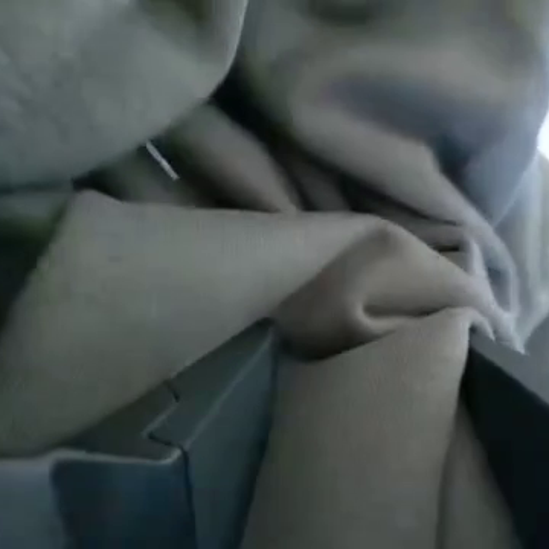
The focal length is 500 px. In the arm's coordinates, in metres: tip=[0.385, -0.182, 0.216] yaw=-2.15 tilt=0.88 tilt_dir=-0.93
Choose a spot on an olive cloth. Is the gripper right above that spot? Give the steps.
Olive cloth: at (365, 330)
Going straight down, the gripper lands at: (364, 360)
Error right in the picture: about -0.007 m
Error up in the picture: about 0.001 m
Picture right, in the arm's axes = (cos(yaw), sin(yaw)) = (cos(-2.15), sin(-2.15)) = (-0.547, -0.837)
Picture up, in the arm's axes = (-sin(yaw), cos(yaw)) = (0.837, -0.547)
Move = error right * picture right + error up * picture up = -0.007 * (-0.547, -0.837) + 0.001 * (0.837, -0.547) = (0.005, 0.005) m
New position = tip + move = (0.385, -0.182) + (0.005, 0.005) = (0.390, -0.177) m
Distance to move = sqrt(0.005^2 + 0.005^2) = 0.007 m
Lined up (within 0.02 m)? 0.007 < 0.02, so yes
